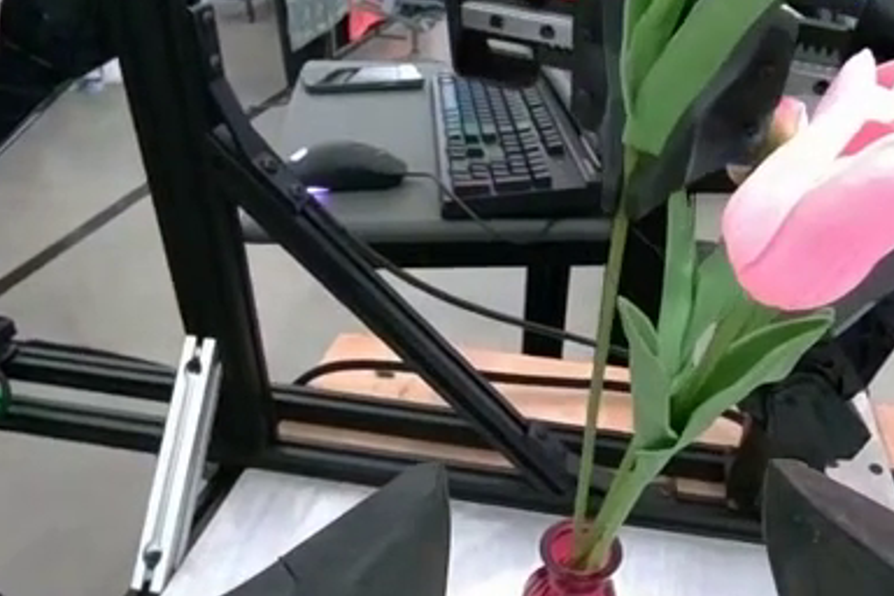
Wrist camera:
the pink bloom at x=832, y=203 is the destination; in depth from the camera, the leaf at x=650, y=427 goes closer
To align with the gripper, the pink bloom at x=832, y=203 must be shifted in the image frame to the left.
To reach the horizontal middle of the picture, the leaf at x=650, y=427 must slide left.
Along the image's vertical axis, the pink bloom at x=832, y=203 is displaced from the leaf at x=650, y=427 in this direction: up.
